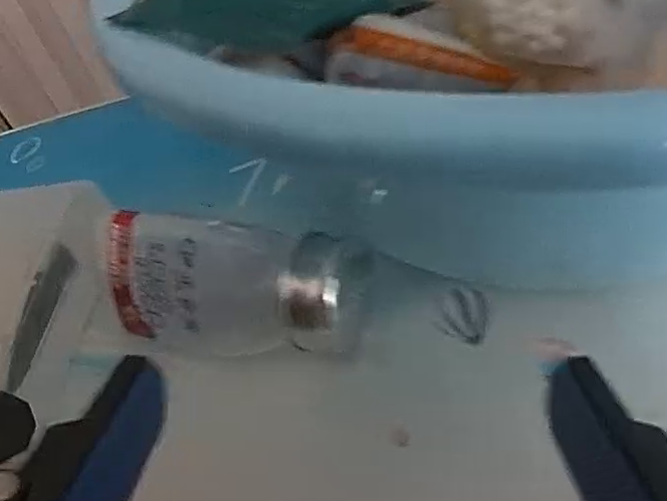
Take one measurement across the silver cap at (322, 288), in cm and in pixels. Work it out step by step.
Actual span ≈ 3.0 cm
Edges: (310, 352), (332, 237)
Apparent span = √((332 - 310)² + (352 - 237)²) = 117 px
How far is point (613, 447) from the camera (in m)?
0.08
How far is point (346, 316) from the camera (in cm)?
15.1
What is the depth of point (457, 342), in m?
0.16
